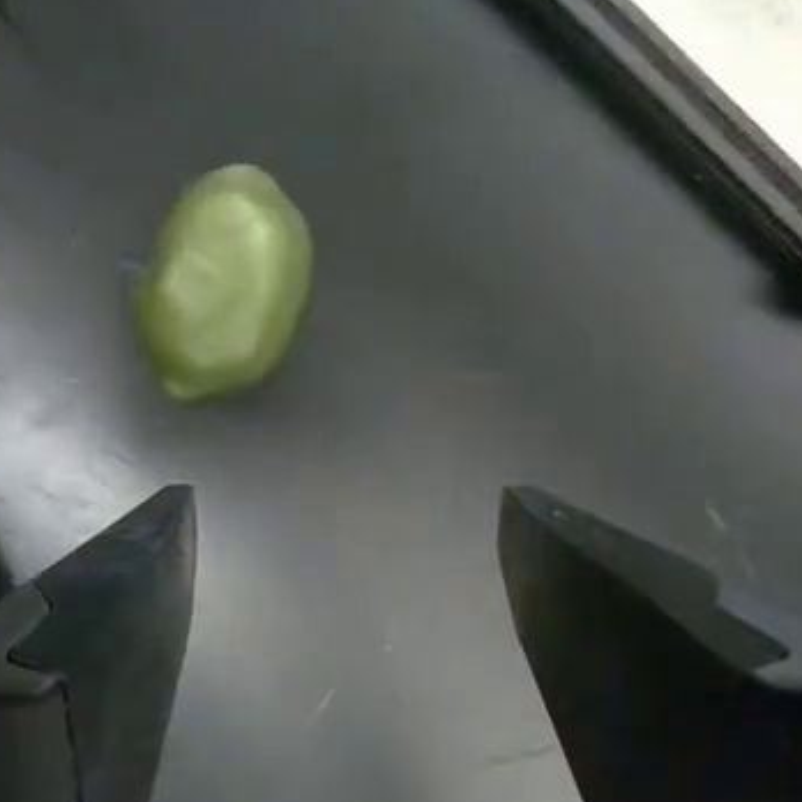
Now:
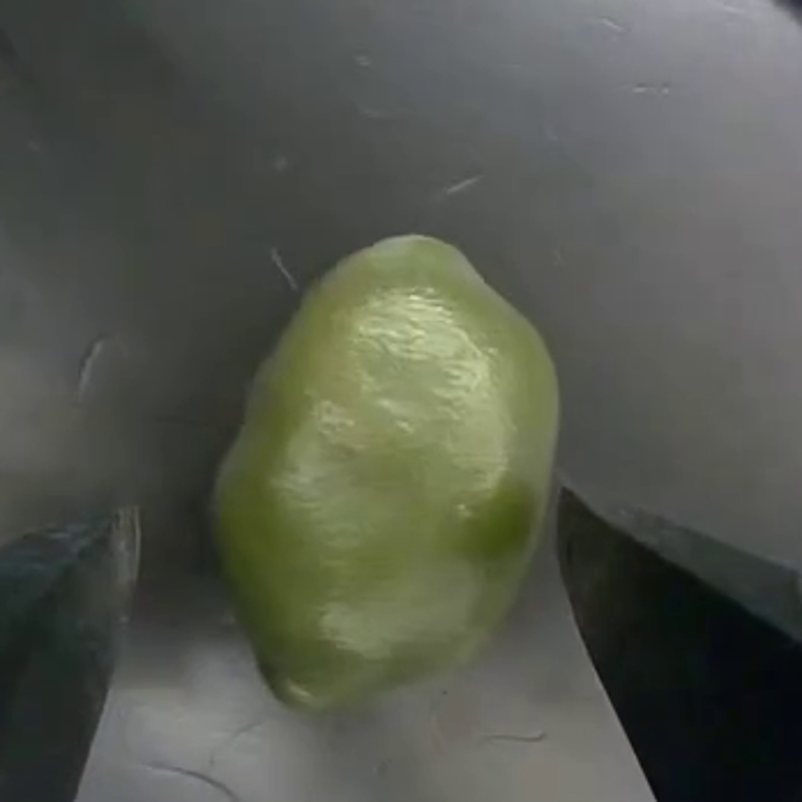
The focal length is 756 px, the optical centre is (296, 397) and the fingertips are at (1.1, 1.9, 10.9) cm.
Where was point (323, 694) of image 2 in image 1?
[184, 389]
